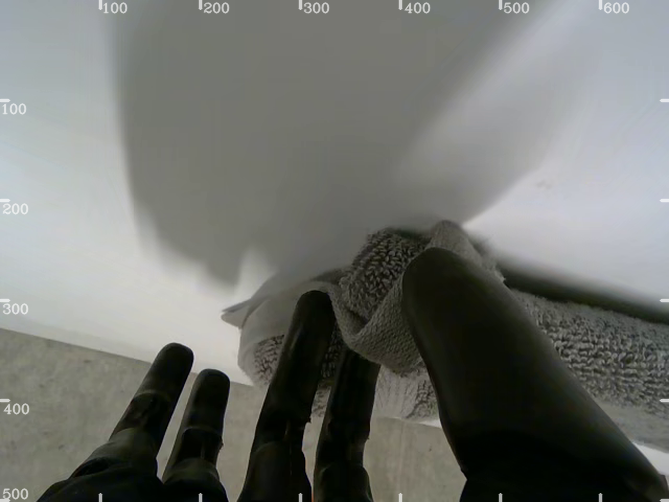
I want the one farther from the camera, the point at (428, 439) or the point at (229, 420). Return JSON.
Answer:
{"value": "point at (428, 439)"}
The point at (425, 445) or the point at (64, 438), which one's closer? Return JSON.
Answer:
{"value": "point at (64, 438)"}
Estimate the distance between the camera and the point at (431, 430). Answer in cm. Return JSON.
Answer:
{"value_cm": 69.6}
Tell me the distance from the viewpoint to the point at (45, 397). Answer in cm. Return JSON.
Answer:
{"value_cm": 53.5}
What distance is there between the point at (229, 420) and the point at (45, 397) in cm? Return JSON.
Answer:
{"value_cm": 24.1}
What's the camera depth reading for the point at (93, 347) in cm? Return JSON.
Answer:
{"value_cm": 56.1}
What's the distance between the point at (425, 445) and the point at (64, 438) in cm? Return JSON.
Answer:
{"value_cm": 53.0}
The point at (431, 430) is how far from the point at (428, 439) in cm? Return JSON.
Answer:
{"value_cm": 1.6}
